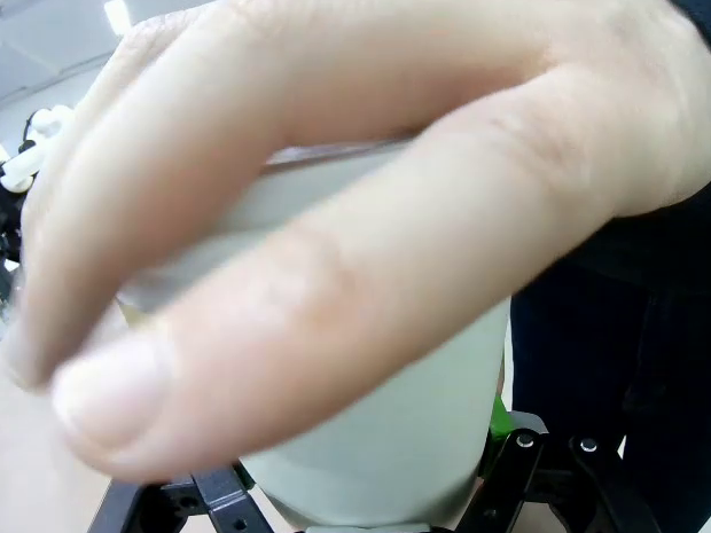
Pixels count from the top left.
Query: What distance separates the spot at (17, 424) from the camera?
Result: 33.7cm
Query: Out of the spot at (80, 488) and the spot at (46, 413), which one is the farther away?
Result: the spot at (46, 413)
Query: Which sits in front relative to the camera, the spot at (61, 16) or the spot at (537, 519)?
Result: the spot at (537, 519)
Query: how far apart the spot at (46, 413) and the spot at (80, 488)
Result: 16.0cm
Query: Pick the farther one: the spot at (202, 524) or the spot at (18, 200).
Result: the spot at (18, 200)
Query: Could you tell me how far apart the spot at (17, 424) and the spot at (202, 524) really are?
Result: 31.2cm
